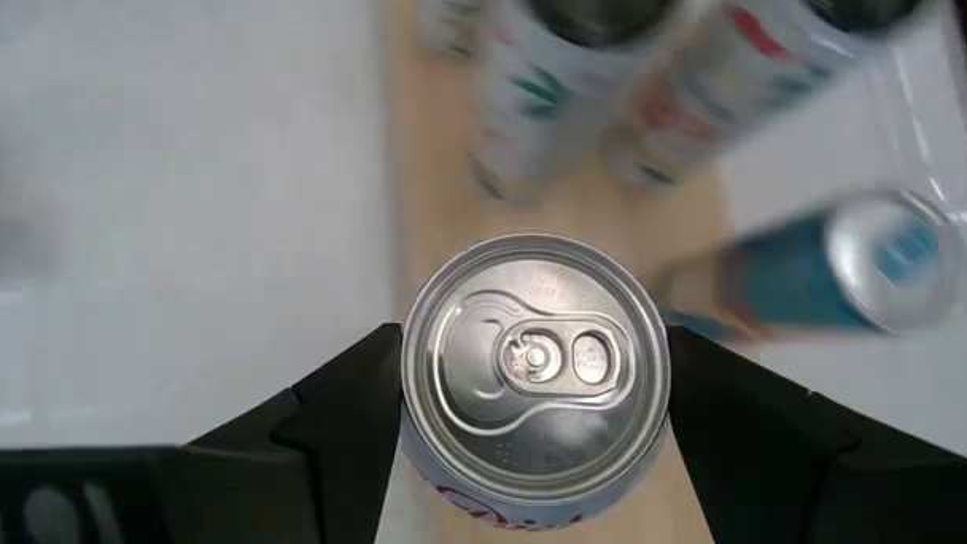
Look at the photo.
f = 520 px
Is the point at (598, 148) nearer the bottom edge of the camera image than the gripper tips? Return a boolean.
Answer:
False.
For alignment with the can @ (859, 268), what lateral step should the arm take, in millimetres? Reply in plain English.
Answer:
For the fingers to line up with the can @ (859, 268), the hand should shift 116 millimetres to the right.
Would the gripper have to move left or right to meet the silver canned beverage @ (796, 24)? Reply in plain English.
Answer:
To center on the silver canned beverage @ (796, 24), the arm must translate right.
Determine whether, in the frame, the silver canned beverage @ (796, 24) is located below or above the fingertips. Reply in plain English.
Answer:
In the frame, the silver canned beverage @ (796, 24) is above the fingertips.
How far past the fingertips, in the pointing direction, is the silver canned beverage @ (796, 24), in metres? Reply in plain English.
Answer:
In the gripper's forward direction, the gap from the tips to the silver canned beverage @ (796, 24) measures 0.086 metres.
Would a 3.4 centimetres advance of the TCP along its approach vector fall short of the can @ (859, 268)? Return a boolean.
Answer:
true
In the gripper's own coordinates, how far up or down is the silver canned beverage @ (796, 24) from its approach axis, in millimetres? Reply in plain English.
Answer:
In the end effector's frame, the vertical correction needed to align with the silver canned beverage @ (796, 24) is 69 millimetres up.
